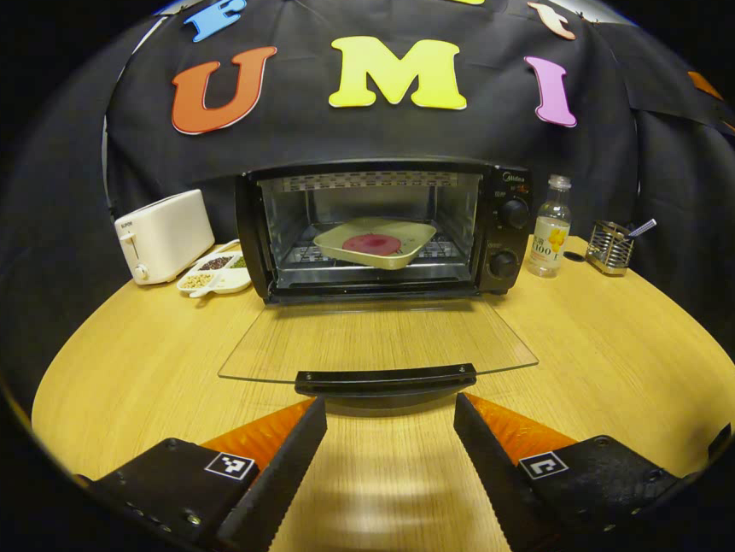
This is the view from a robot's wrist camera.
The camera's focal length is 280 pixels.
the electric oven @ [380, 229] distance from the small bottle @ [550, 226]: 25.5 cm.
the wooden table @ [620, 349] range from camera: 20.7 cm.
sensor-to-electric oven @ [380, 229] distance: 39.6 cm.
